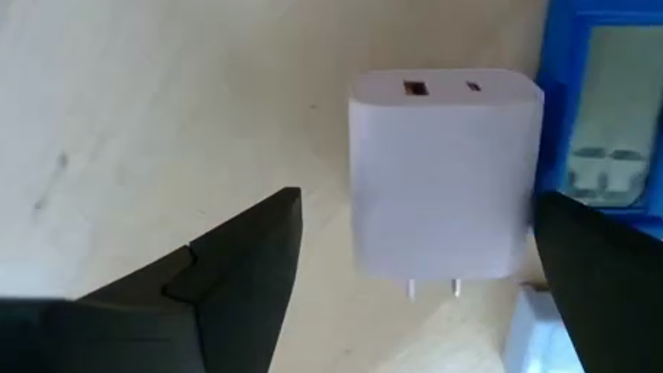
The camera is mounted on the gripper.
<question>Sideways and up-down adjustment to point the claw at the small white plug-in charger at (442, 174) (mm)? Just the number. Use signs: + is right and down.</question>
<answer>(5, -11)</answer>
